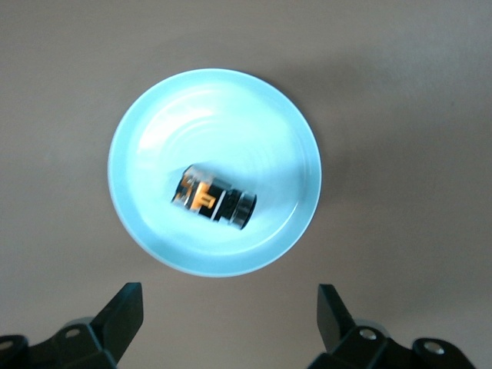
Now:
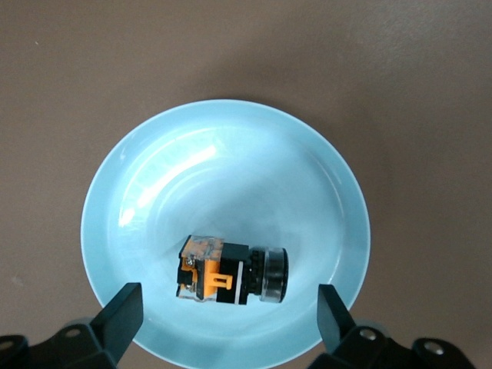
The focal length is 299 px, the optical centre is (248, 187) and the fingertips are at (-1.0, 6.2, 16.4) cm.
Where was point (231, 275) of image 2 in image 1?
[215, 197]
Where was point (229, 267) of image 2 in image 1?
[215, 192]
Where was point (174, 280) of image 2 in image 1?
[171, 192]
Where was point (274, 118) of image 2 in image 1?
[277, 99]
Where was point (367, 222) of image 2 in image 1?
[318, 194]
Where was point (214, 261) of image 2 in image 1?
[206, 185]
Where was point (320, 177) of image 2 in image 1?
[296, 154]
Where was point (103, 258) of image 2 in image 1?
[124, 163]
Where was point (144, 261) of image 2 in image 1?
[152, 174]
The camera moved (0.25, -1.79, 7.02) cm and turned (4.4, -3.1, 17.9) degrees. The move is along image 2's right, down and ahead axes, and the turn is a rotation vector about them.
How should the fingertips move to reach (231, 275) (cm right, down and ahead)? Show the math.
Same point in image 1: (215, 197)
Lens distortion: small
Without the rotation = (215, 197) rotated by (-4.4, 3.1, -17.9) degrees = (239, 227)
Parallax in y = 227 - 275 = -48 px
Pixels from centre = 227 - 187 = 40 px
Depth = (focal length · move down - pixels from centre · move ahead) / parallax = (299 · (-1.79) - 40 · 7.02) / (-48) = (-535.21 - 280.8) / (-48) = -816.01 / (-48) = 17.0 cm
Right of the camera = (x - centre x) · depth / focal length = (231 - 248) · 17.0 / 299 = -1.0 cm
Down from the camera = (y - centre y) · depth / focal length = (275 - 187) · 17.0 / 299 = 5.0 cm
From the fingertips = (right, down, depth) - fingertips = (-1.0, 5.0, 17.0) - (-1.0, 6.2, 16.4) = (0.0, -1.2, 0.6) cm
Is that point where the fingertips would close? maybe
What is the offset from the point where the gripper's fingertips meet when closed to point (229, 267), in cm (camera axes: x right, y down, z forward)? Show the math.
Same point in image 1: (215, 192)
Lens distortion: small
Without the rotation = (215, 192) rotated by (-4.4, 3.1, -17.9) degrees = (238, 222)
Parallax in y = 222 - 267 = -45 px
Pixels from centre = 222 - 187 = 35 px
Depth = (focal length · move down - pixels from centre · move ahead) / parallax = (299 · (-1.79) - 35 · 7.02) / (-45) = (-535.21 - 245.7) / (-45) = -780.91 / (-45) = 17.4 cm
Right of the camera = (x - centre x) · depth / focal length = (229 - 248) · 17.4 / 299 = -1.1 cm
Down from the camera = (y - centre y) · depth / focal length = (267 - 187) · 17.4 / 299 = 4.7 cm
From the fingertips = (right, down, depth) - fingertips = (-1.1, 4.7, 17.4) - (-1.0, 6.2, 16.4) = (-0.1, -1.5, 1.0) cm
Is that point where the fingertips would close? maybe
